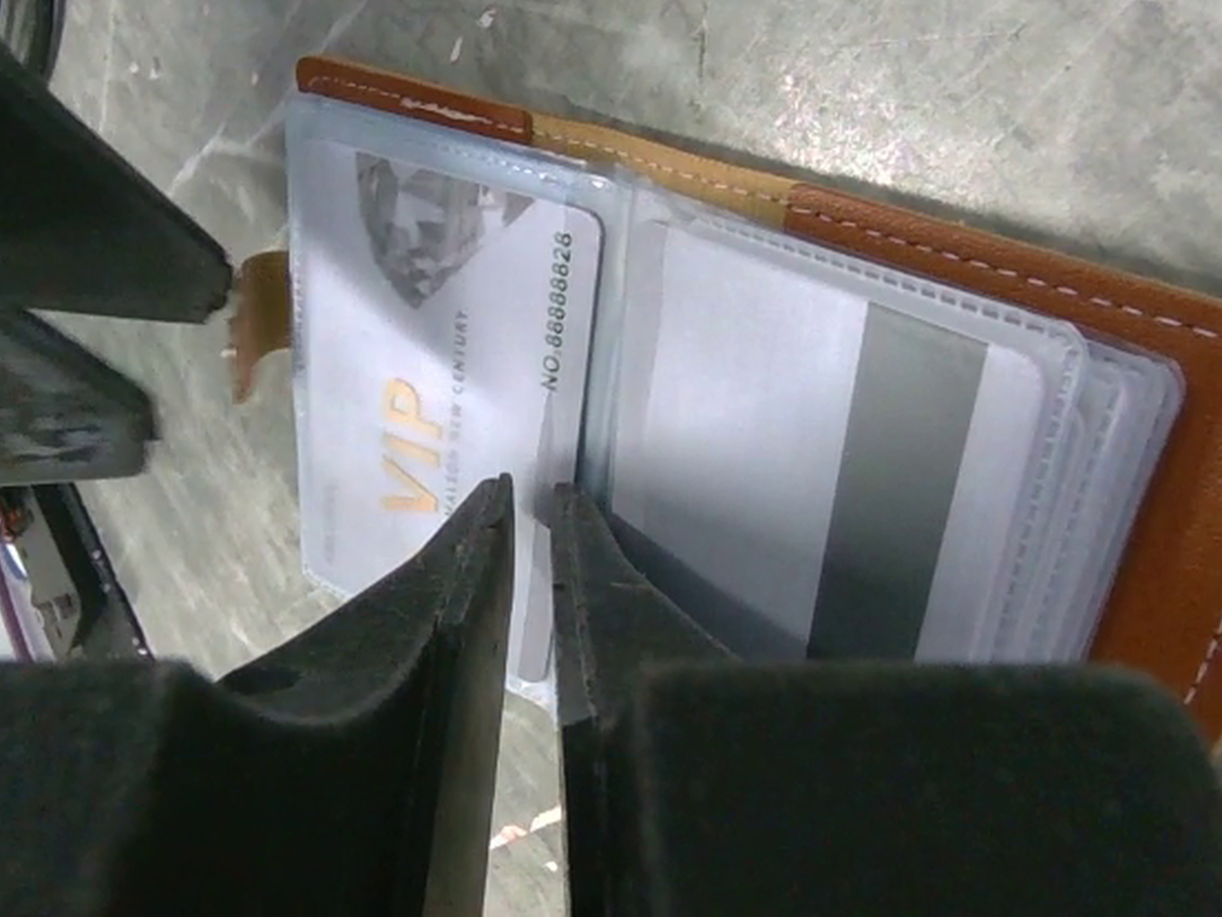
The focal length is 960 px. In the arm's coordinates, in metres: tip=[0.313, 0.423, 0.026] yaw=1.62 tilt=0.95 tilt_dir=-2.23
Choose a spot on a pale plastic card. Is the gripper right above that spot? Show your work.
Pale plastic card: pixel (443, 376)
Spot straight below the gripper: (580, 483)
Gap right in the image ≈ -0.016 m
Gap up in the image ≈ 0.018 m
Image right, in the arm's axes = (cos(yaw), sin(yaw)) = (cos(1.62), sin(1.62)) = (-0.049, 0.999)
Image up, in the arm's axes = (-sin(yaw), cos(yaw)) = (-0.999, -0.049)
Move = gap right × image right + gap up × image up = -0.016 × (-0.049, 0.999) + 0.018 × (-0.999, -0.049) = (-0.017, -0.017) m
New position = tip + move = (0.313, 0.423) + (-0.017, -0.017) = (0.296, 0.406) m
Distance to move = √((-0.017)² + (-0.017)²) = 0.024 m
Lined up (within 0.02 m)? 0.024 ≥ 0.02, so no
